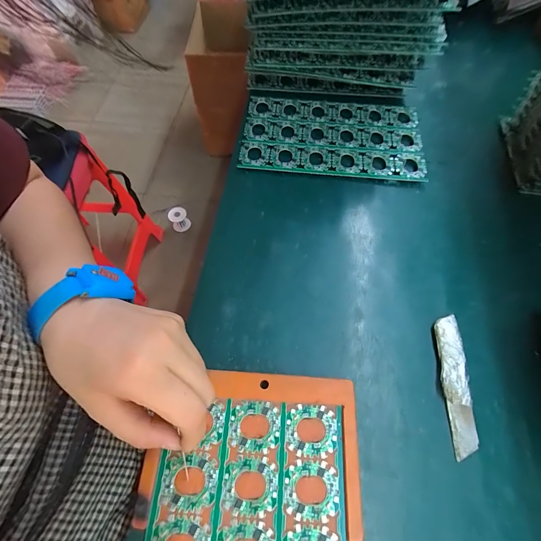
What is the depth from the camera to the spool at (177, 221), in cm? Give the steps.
Opposite edges: (173, 207), (185, 231)
True size across the view: about 10.2 cm
Apparent size = sqrt((185 - 173)^2 + (231 - 207)^2) = 27 px
Focal length: about 310 px
Distance from the camera = focal length * true size / apparent size = 310 * 10.2 / 27 = 117.1 cm
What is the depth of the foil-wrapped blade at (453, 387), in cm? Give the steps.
Opposite edges: (444, 316), (467, 457)
True size across the view: about 10.9 cm
Apparent size = sqrt((467 - 444)^2 + (457 - 316)^2) = 143 px
Distance from the camera = focal length * true size / apparent size = 310 * 10.9 / 143 = 23.6 cm
